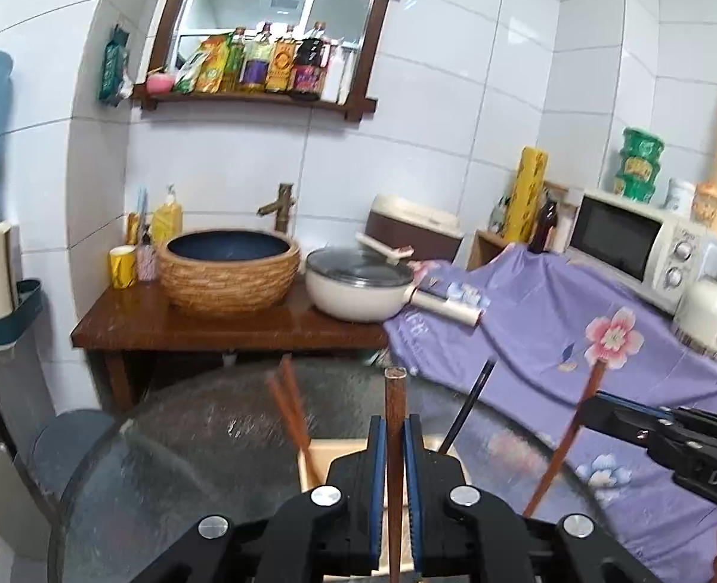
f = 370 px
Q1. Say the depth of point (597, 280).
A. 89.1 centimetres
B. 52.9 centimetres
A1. A.

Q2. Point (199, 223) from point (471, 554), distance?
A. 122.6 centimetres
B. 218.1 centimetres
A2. A.

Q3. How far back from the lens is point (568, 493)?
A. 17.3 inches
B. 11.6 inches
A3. A.

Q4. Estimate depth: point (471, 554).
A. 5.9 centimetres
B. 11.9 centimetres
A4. A.

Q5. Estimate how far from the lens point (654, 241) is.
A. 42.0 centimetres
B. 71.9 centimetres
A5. B.

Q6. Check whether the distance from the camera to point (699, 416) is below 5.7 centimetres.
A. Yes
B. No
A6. B.

